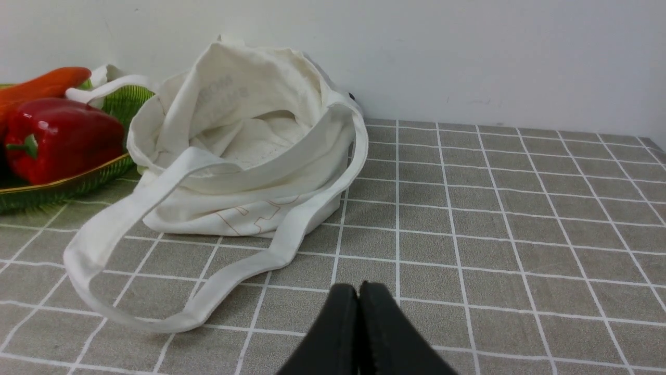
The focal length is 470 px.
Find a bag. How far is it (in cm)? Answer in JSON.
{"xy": [244, 155], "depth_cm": 46.8}
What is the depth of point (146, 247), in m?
0.35
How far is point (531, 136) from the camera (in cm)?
55.8
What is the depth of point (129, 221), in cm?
26.1
